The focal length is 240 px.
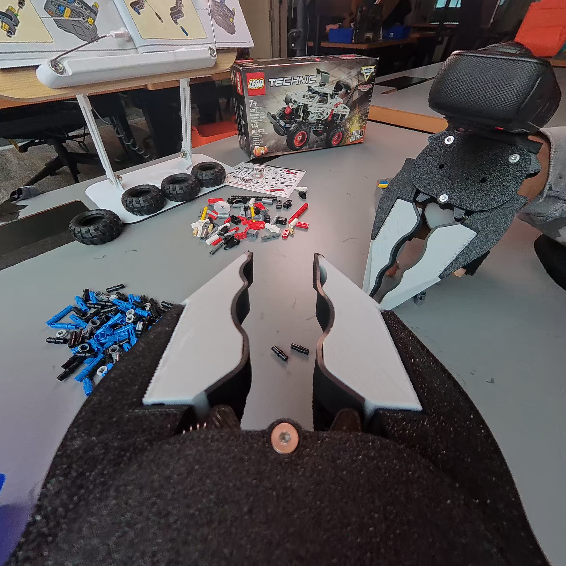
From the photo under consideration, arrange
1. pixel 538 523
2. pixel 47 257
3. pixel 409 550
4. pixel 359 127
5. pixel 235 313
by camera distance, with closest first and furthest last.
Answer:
pixel 409 550
pixel 235 313
pixel 538 523
pixel 47 257
pixel 359 127

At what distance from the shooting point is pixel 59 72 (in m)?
0.238

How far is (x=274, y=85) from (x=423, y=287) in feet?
1.398

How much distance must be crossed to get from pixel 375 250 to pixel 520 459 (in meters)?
0.172

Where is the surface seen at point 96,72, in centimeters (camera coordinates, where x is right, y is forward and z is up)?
(-19.3, 25.3, 21.9)

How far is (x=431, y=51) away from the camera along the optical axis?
3226 millimetres

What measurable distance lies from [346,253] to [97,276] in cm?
28.9

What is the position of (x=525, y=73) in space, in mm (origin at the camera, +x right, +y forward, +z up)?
(102, 100, 87)

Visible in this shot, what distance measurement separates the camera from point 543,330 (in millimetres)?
220

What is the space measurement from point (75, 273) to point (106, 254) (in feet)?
0.126

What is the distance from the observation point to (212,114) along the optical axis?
7.145 ft

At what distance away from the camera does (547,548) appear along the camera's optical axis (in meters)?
0.131

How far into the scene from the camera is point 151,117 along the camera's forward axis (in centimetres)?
163.2

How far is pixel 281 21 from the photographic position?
12.206ft

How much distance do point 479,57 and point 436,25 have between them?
4.865 m

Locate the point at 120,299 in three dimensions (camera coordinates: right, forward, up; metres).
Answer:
(-0.159, 0.239, -0.017)

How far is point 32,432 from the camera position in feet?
0.562

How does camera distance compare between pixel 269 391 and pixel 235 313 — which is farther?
pixel 269 391

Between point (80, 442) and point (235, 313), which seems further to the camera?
point (235, 313)

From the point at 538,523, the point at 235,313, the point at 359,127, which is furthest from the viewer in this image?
the point at 359,127

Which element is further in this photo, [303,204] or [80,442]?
[303,204]

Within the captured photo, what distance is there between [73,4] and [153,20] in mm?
81

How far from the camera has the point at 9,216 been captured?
35.8 cm
